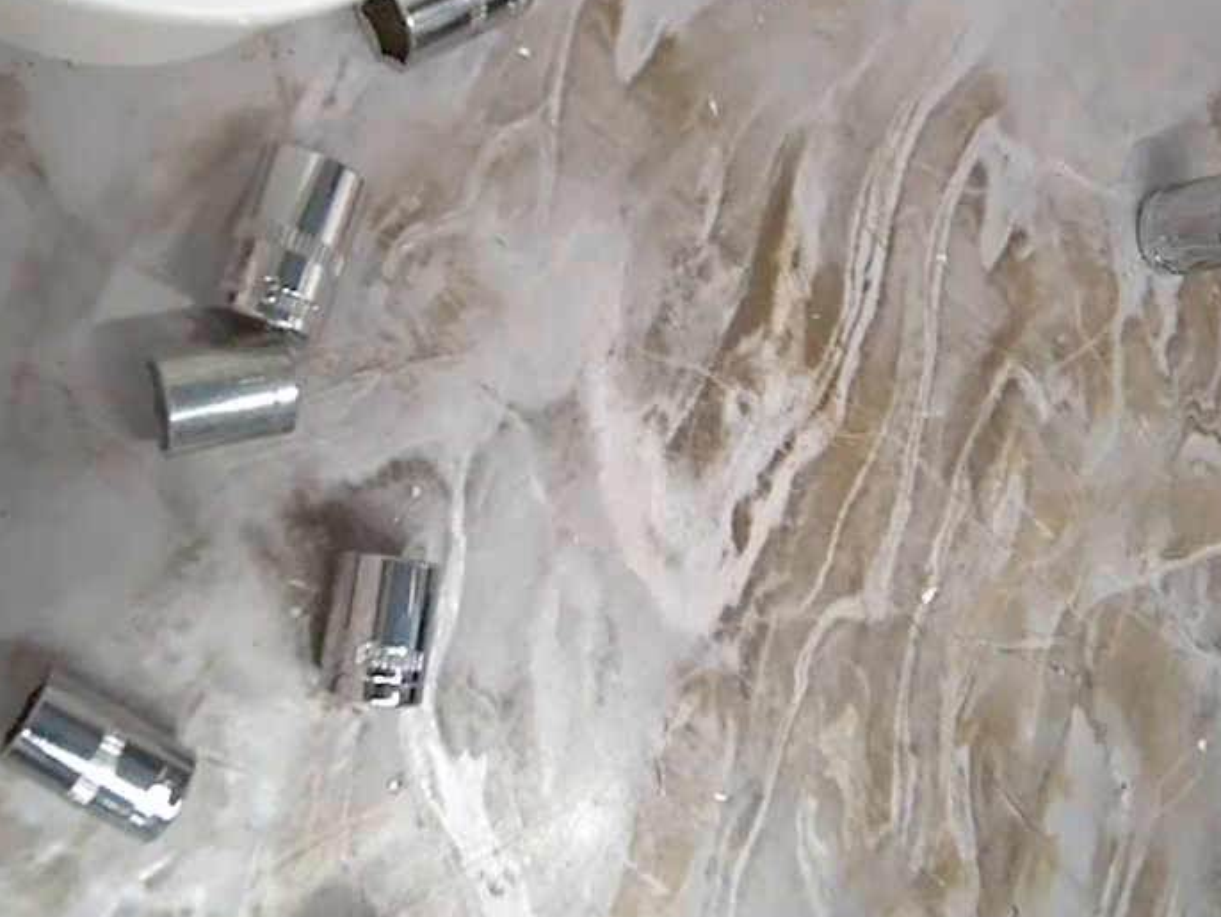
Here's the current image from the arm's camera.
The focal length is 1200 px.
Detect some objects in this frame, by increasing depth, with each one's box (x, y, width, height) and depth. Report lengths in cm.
1. silver metal socket: [2, 671, 194, 168]; 16.5 cm
2. silver metal socket: [153, 340, 148, 116]; 17.4 cm
3. silver metal socket: [222, 142, 139, 195]; 17.6 cm
4. silver metal socket: [320, 552, 118, 157]; 18.0 cm

